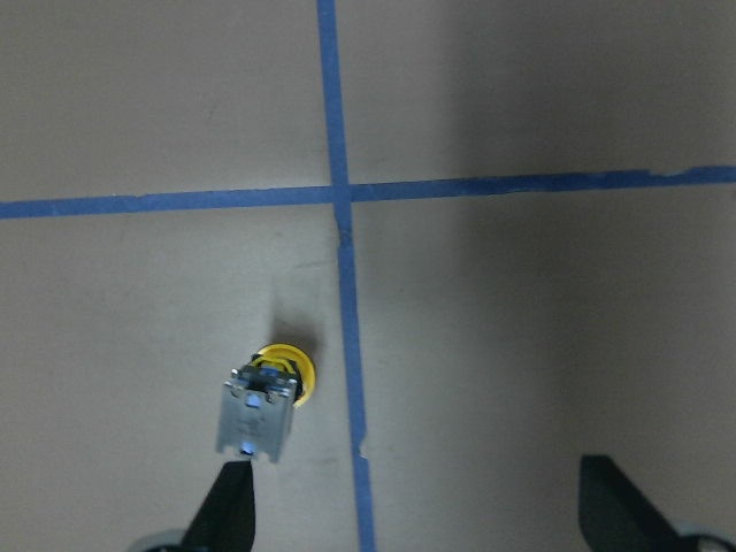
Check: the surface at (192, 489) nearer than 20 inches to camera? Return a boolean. True
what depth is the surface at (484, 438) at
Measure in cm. 28.2 centimetres
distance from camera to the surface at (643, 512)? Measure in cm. 11.4 centimetres
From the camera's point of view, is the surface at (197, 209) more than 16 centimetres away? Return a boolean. True
